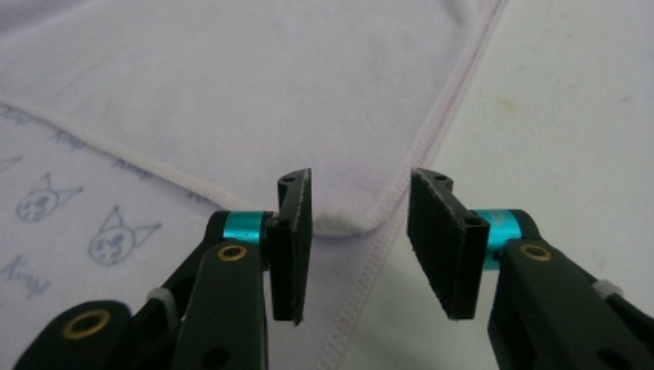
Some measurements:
Operator: The surface at (602, 179) — depth? Roughly is fine. Tell me briefly.
Robot: Roughly 136 millimetres.
Operator: Work out how far the surface at (519, 215) is from the camera's viewpoint. Roughly is fine. Answer in a sentence.
Robot: I'd say 79 millimetres.
Operator: Is the surface at (94, 181) more in the foreground than the surface at (363, 307)?
Robot: No.
